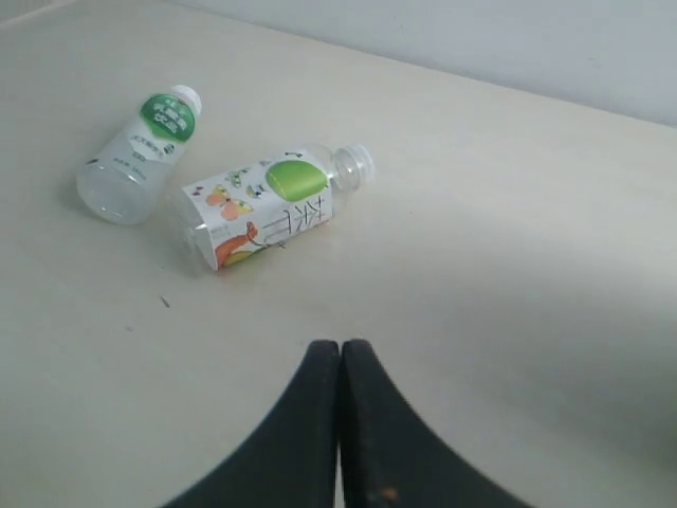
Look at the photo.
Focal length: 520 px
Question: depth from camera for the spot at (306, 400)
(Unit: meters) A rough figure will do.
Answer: Approx. 0.09 m

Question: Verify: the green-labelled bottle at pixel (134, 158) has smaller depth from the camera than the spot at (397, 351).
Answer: No

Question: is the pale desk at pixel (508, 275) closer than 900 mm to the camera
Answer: Yes

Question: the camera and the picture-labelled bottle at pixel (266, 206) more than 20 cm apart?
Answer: Yes

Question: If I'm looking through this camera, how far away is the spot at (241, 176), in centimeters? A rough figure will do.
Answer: Approx. 42 cm

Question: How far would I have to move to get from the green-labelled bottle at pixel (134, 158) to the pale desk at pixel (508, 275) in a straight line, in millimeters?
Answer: Approx. 332 mm

